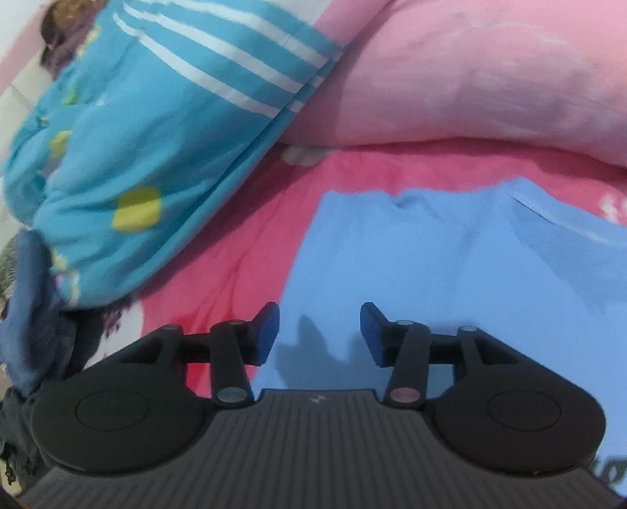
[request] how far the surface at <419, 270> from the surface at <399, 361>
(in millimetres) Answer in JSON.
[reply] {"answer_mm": 144}
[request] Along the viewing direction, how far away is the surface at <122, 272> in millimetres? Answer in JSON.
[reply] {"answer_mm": 264}
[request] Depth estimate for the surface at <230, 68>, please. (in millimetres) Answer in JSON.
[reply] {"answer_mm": 178}
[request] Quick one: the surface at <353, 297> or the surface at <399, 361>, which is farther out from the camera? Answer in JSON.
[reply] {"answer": "surface at <353, 297>"}
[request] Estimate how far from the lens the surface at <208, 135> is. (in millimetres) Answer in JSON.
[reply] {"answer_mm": 207}
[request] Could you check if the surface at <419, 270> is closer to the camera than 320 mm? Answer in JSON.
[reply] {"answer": true}
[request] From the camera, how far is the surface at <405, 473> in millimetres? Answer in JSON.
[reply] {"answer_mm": 35}
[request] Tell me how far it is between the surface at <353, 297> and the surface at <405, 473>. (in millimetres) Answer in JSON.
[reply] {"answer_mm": 181}
